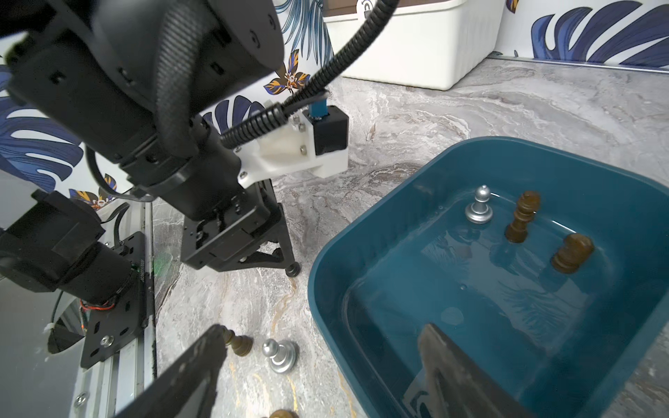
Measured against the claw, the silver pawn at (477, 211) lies right.
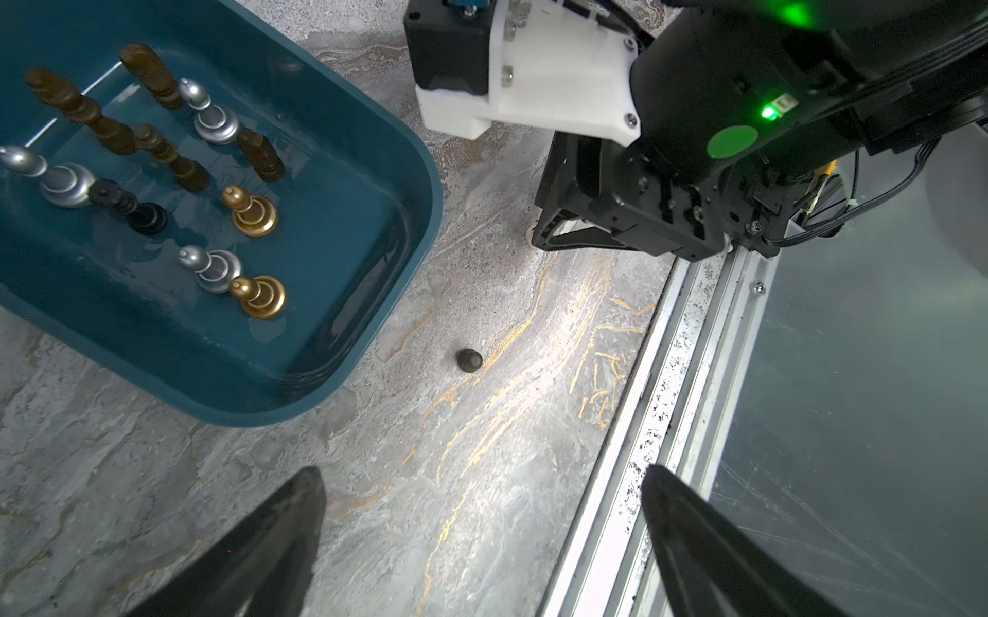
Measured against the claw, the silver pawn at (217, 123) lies left.
